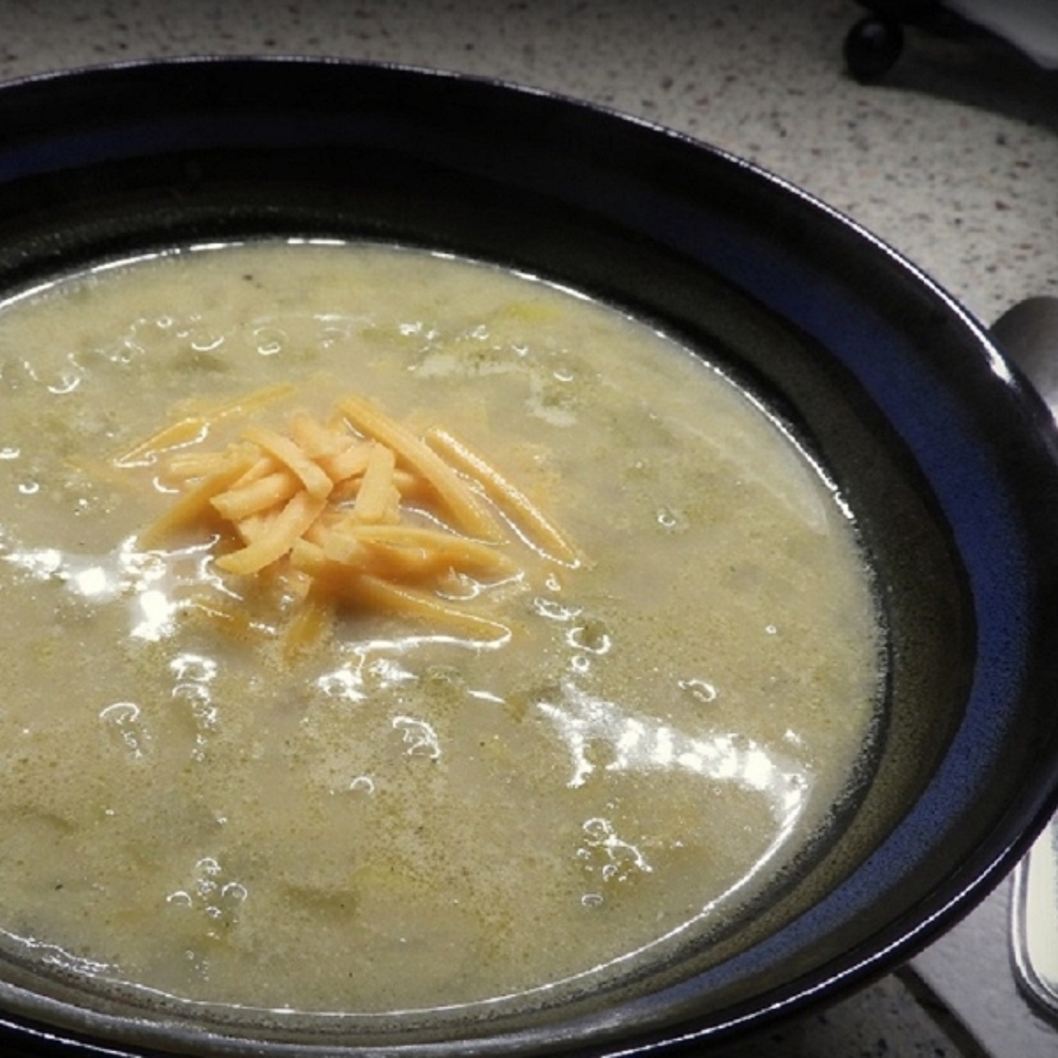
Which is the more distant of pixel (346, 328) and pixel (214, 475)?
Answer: In terms of distance to the camera, between pixel (346, 328) and pixel (214, 475) the larger belongs to pixel (346, 328).
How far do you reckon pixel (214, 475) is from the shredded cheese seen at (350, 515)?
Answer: The distance from pixel (214, 475) to the shredded cheese seen at (350, 515) is 2.2 cm.
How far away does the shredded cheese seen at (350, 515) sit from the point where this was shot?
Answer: The shredded cheese seen at (350, 515) appears at a camera distance of 32.2 cm.
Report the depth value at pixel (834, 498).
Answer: Looking through the camera, pixel (834, 498) is about 35.3 cm away.
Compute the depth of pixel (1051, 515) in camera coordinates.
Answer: Pixel (1051, 515) sits 30.9 cm from the camera.
